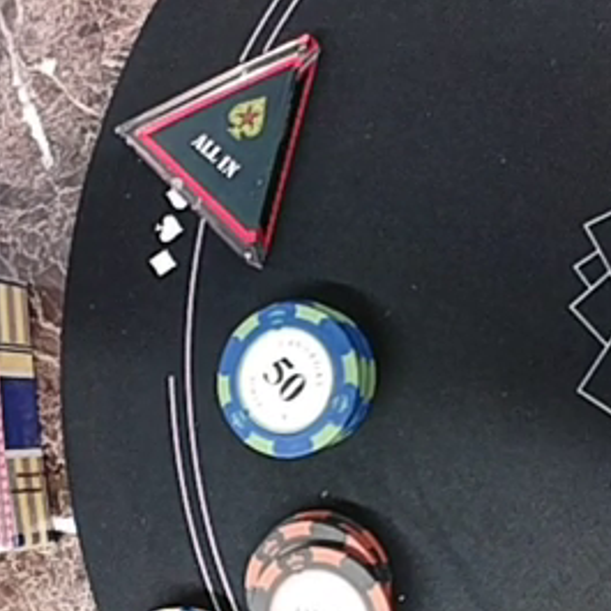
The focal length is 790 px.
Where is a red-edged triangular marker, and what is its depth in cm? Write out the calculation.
Pixel: (220, 141)
Edges: (185, 201), (310, 85)
Apparent span = sqrt((310 - 185)**2 + (201 - 85)**2) = 171 px
Actual span ~ 5.0 cm
Depth = focal length * actual span / apparent span = 790 * 5.0 / 171 = 23.1 cm
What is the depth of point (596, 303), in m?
0.193
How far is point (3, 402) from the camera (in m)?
0.235
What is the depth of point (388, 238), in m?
0.212
